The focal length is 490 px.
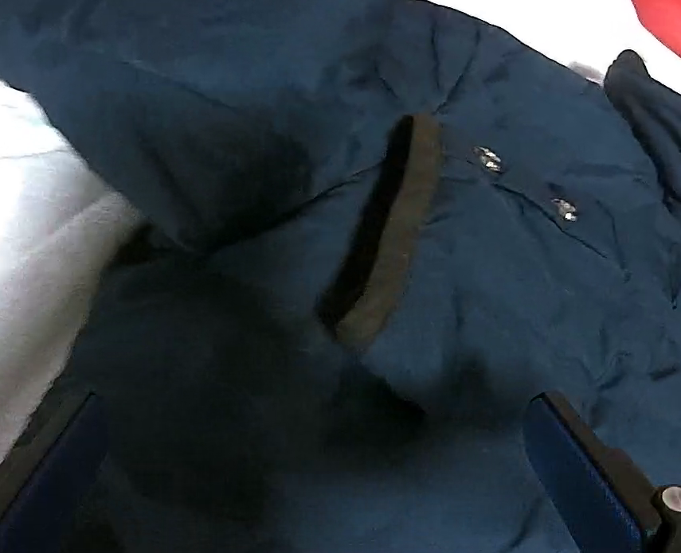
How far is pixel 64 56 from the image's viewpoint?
15.4cm

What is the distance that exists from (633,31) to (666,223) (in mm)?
292

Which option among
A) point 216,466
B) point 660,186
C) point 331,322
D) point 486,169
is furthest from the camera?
point 660,186

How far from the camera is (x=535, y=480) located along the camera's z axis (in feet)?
0.48

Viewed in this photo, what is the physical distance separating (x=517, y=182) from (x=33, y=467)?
203 mm

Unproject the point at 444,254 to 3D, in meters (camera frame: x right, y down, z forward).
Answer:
(0.037, -0.008, 0.172)

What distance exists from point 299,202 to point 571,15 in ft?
1.15

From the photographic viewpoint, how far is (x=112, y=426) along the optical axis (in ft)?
0.41

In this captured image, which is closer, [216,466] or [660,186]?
[216,466]

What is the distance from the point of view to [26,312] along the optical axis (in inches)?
5.38

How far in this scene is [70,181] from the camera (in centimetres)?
15.8

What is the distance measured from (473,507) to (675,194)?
0.22m

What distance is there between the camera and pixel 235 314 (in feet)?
0.48

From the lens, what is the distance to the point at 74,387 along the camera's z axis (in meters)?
0.13

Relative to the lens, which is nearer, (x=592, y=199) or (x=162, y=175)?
(x=162, y=175)

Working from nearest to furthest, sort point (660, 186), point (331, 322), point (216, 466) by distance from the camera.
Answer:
point (216, 466) < point (331, 322) < point (660, 186)

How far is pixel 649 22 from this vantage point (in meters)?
0.46

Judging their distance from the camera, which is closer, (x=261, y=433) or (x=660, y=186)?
(x=261, y=433)

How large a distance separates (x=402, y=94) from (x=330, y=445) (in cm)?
15.6

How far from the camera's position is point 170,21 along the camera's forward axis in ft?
0.49

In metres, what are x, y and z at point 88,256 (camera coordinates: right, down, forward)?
(-0.085, -0.006, 0.150)

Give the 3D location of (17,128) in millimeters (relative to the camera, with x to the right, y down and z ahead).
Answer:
(-149, -68, 183)
